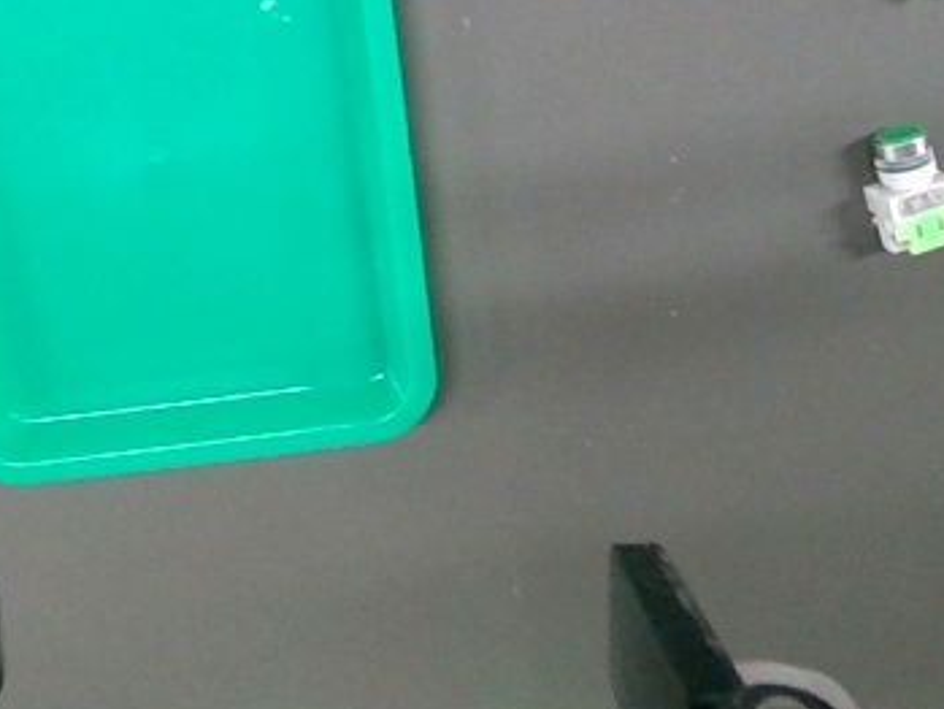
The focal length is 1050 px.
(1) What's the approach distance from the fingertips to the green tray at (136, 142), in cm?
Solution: 38.9
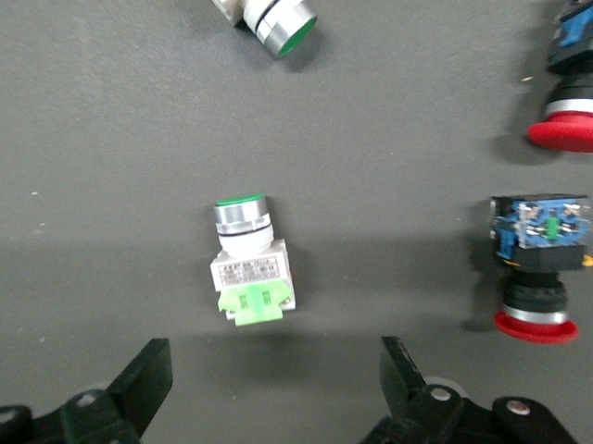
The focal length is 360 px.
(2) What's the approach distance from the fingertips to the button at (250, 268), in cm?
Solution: 1.5
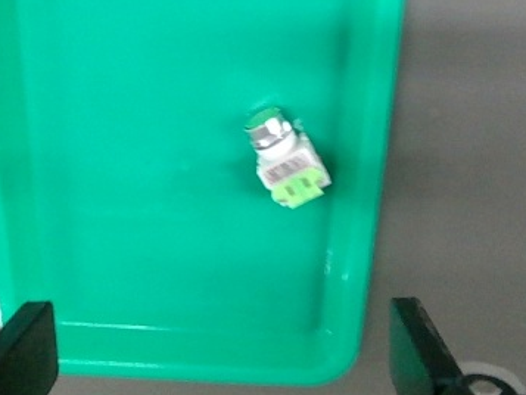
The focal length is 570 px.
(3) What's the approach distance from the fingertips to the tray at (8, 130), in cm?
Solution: 21.3
